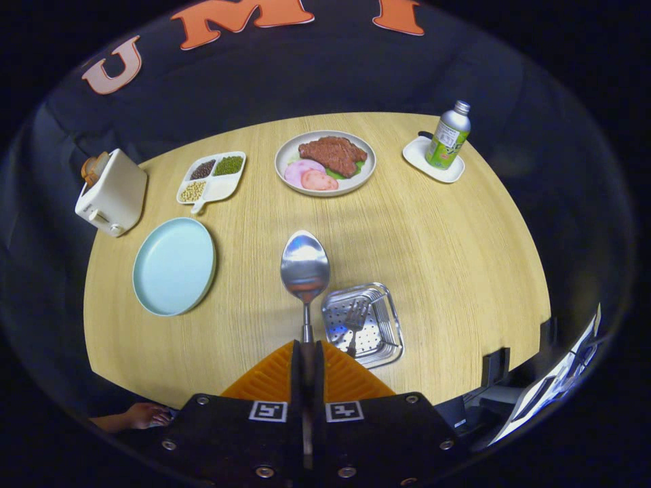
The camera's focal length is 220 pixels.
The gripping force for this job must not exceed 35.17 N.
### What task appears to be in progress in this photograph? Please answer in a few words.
Handling a spoon with a gripper.

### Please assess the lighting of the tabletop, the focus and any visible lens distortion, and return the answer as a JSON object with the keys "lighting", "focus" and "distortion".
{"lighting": "bright and fairly even on the tabletop", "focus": "mostly clear", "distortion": "strong wide-angle curvature"}

### Can you tell me which is farther away, the small white tray near x=419, y=154 or the pale blue plate near x=174, y=266?
The small white tray.

### Do you think the spot at x=468, y=245 or the spot at x=433, y=365 is closer to the camera?
The spot at x=433, y=365.

### Which is the more distant of the green bottle near x=448, y=135 and the white divided dish near x=211, y=177?
The white divided dish.

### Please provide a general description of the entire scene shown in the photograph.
A gripper with orange fingers holds a metal spoon above a light wooden table. On the table are a white toaster containing bread, a divided dish of small food items, a pale blue plate, a plate of meat with sliced garnishes, a metal basket containing a fork, and a green and silver bottle on a white tray. Dark fabric surrounds the table, and large orange and white letters are visible along the top.

### What's the extra depth of the spot at x=171, y=137 beyond the spot at x=218, y=267 (cm)?
25.9 cm.

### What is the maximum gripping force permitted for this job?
The maximum permitted gripping force is 35.17 N.

